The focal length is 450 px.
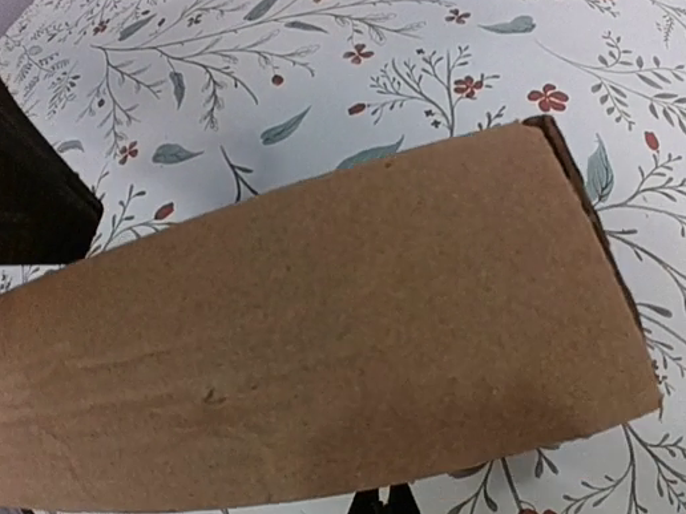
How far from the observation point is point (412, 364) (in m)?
0.065

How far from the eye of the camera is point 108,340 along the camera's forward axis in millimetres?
77

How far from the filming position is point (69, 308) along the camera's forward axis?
0.268 ft

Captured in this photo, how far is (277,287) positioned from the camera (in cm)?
7.3

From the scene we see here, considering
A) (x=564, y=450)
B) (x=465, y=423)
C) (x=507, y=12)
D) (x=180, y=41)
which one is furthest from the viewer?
(x=180, y=41)

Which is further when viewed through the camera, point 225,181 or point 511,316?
point 225,181

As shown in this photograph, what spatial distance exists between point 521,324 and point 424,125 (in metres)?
0.136

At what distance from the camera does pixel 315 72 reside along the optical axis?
20.9cm

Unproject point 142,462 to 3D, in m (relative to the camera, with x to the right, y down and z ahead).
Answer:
(-0.036, 0.036, 0.069)

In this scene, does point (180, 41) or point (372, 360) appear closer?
point (372, 360)

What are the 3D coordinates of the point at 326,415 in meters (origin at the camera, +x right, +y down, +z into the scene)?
(-0.003, 0.024, 0.066)

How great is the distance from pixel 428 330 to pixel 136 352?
0.051m

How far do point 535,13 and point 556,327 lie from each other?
0.647 feet

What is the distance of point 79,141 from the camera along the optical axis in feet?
0.806

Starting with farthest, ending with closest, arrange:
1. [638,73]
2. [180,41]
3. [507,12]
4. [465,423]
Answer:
1. [180,41]
2. [507,12]
3. [638,73]
4. [465,423]

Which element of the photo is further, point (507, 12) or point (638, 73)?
point (507, 12)

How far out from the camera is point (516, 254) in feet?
0.217

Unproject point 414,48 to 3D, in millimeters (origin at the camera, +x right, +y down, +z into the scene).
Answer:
(33, -100, 200)

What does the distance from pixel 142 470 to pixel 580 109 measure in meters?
0.195

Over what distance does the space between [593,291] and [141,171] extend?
0.216 m

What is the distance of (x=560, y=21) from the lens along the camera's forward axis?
0.611 ft

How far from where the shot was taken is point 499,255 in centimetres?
6.7

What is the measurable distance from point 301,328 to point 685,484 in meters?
0.142
